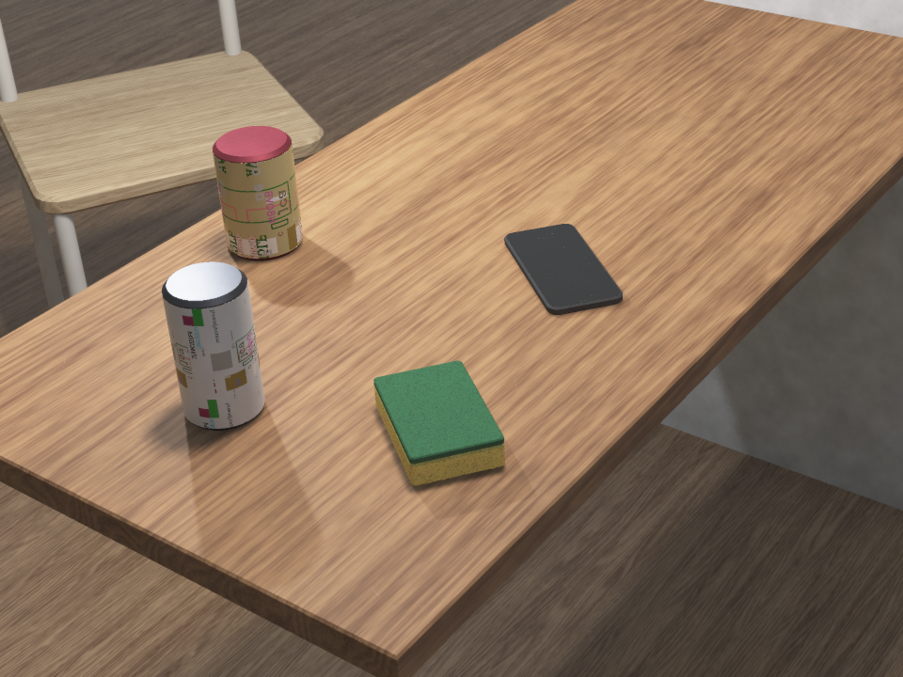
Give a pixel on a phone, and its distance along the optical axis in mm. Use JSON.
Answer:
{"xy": [562, 269], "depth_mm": 1340}

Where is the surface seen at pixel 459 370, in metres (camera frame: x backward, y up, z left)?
(-1.176, -0.026, -0.006)

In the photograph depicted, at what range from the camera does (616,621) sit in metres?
1.960

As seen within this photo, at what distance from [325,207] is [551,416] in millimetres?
426

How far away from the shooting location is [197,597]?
6.689ft

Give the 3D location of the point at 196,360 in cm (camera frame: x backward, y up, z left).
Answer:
(-113.0, -1.7, 19.7)

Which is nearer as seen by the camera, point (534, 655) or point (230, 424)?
point (230, 424)

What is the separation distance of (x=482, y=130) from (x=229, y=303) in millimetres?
584

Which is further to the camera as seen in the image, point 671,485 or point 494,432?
point 671,485

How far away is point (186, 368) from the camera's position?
1.139 metres

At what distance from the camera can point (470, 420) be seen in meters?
1.118

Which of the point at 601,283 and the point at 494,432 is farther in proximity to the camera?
the point at 601,283

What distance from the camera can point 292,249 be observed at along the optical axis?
140.2cm

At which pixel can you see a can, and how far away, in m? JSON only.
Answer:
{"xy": [213, 345], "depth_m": 1.122}

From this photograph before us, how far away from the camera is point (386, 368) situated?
1.234 m

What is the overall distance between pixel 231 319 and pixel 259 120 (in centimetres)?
119.3

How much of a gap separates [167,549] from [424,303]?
0.363m

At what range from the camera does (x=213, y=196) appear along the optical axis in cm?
306.7

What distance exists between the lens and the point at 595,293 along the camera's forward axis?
51.24 inches
